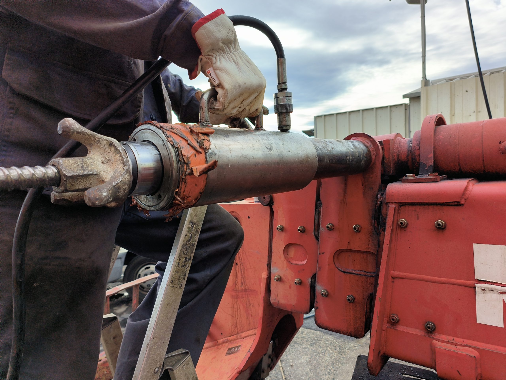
Q1. I need the length of the hollow hydraulic cylinder at (236, 162).
A1. 38.3 cm.

Q2. How far is the hollow hydraulic cylinder at (236, 162) from me, looking through this camera?
A2. 68.5 cm.

Q3. Check whether the width of the white leather work glove at (227, 68) is under 30 cm.
A3. Yes.

Q4. What's the camera's distance to the white leather work glove at (227, 68)?
A4. 74.6 cm.

Q5. How far apart are the white leather work glove at (227, 68) and the hollow hydraulic cylinder at (236, 162) in real space, point to point?
A5. 17.9 cm.

